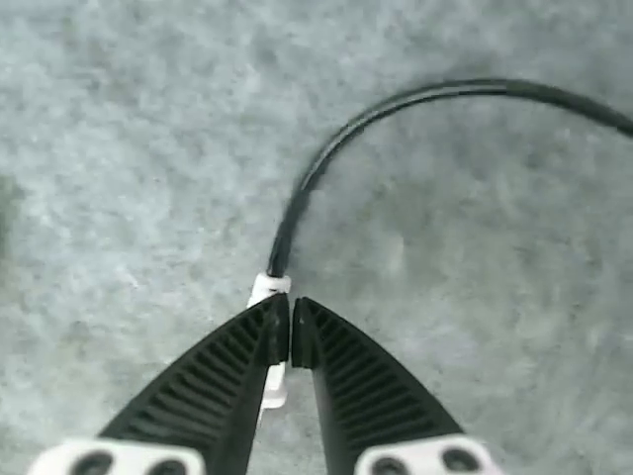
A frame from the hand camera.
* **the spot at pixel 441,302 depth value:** 13.3 centimetres
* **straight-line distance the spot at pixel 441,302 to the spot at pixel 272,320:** 5.2 centimetres
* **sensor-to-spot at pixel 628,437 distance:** 14.7 centimetres
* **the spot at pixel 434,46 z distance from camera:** 11.0 centimetres
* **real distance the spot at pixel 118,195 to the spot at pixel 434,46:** 9.1 centimetres
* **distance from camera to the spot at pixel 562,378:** 14.0 centimetres
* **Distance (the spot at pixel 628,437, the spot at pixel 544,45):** 12.9 centimetres
